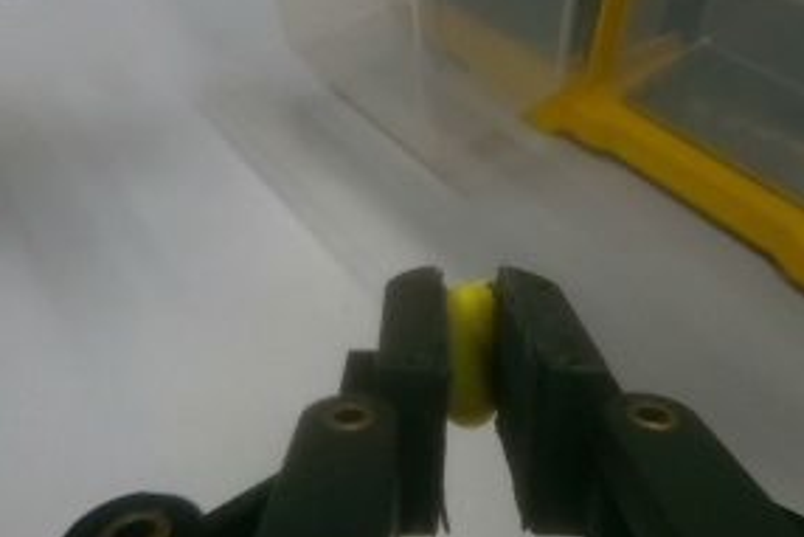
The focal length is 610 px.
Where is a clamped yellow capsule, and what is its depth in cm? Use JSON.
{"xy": [470, 352], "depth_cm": 9.4}
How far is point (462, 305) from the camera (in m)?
0.096
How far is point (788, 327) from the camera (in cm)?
21.0
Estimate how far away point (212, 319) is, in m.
0.219
